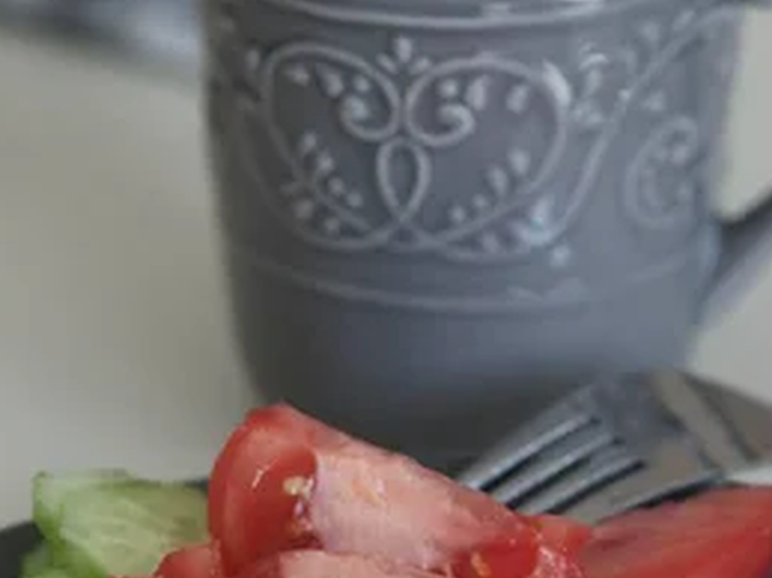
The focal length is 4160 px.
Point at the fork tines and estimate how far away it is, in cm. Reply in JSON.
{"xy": [594, 454], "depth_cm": 64.7}
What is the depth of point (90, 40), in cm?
88.2
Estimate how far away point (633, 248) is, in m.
0.672
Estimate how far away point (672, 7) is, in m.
0.653
